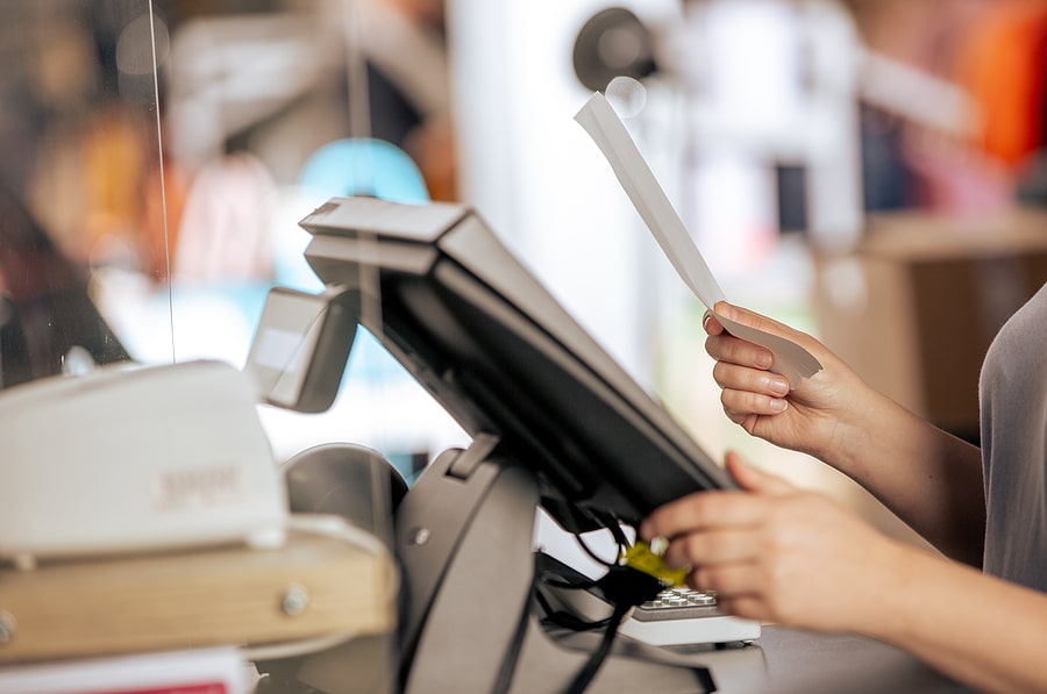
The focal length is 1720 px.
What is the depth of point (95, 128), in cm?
108.4
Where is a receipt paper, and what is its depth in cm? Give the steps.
Position in the image: (677, 234)
Edge pixels: (582, 108), (796, 385)
Span in the image = √((796 − 582)² + (385 − 108)²) = 350 px
Actual span ≈ 24.1 cm
Distance from the camera = focal length × actual span ÷ span in the image = 1720 × 24.1 ÷ 350 = 118.4 cm
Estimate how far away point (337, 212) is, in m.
1.115
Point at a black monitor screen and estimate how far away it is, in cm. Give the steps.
Position in the image: (507, 358)
Edge pixels: (329, 201), (675, 498)
Span in the image = √((675 − 329)² + (498 − 201)²) = 456 px
Actual span ≈ 28.8 cm
Distance from the camera = focal length × actual span ÷ span in the image = 1720 × 28.8 ÷ 456 = 108.6 cm
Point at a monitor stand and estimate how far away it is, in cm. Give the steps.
Position in the image: (496, 592)
Edge pixels: (407, 494), (593, 692)
Span in the image = √((593 − 407)² + (692 − 494)²) = 272 px
Actual span ≈ 17.7 cm
Distance from the camera = focal length × actual span ÷ span in the image = 1720 × 17.7 ÷ 272 = 111.9 cm
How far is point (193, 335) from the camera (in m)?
1.055
